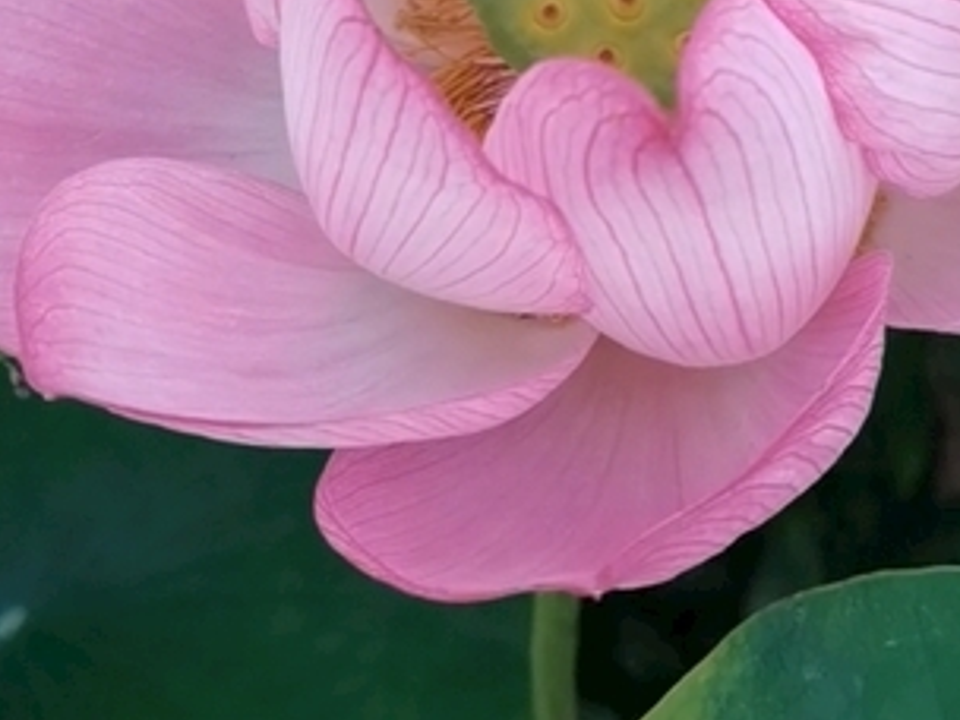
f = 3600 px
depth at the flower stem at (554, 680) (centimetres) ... 58.6
